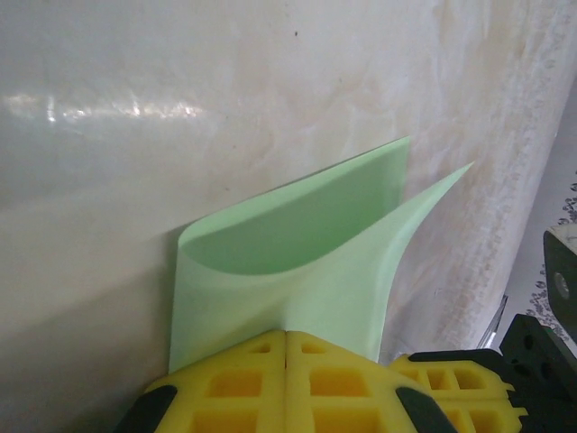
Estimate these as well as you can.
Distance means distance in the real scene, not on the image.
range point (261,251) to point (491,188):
9.5 inches
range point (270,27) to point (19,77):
1.6 inches
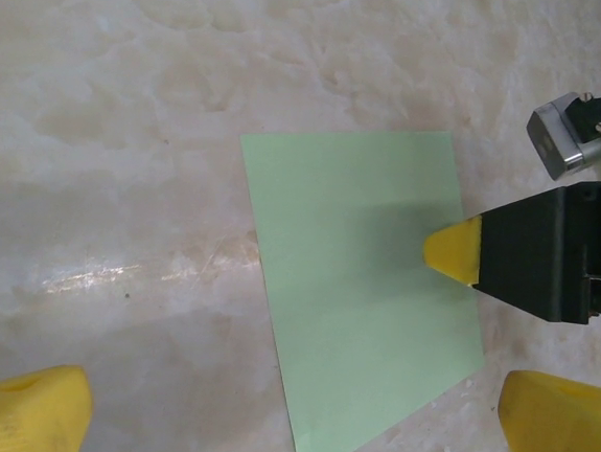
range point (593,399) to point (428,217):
9.6 inches
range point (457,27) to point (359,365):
11.6 inches
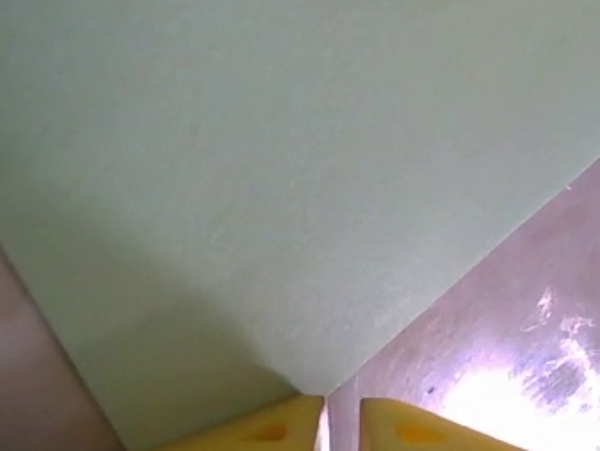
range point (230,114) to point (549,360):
3.8 inches
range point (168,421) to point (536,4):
2.9 inches
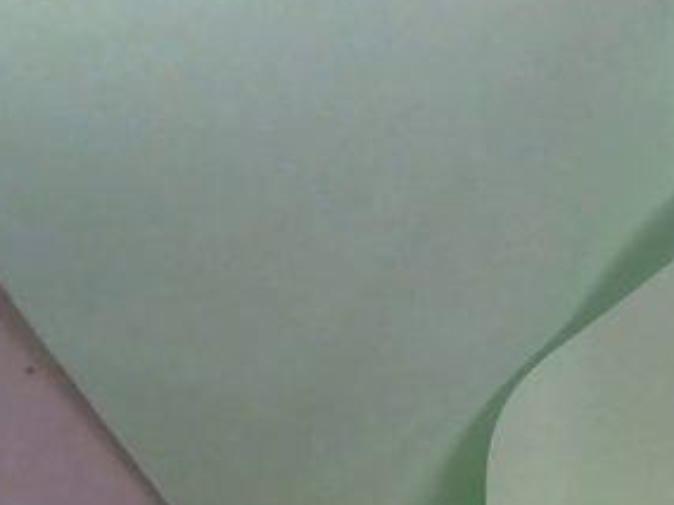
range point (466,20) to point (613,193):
1.0 inches
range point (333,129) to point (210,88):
0.5 inches
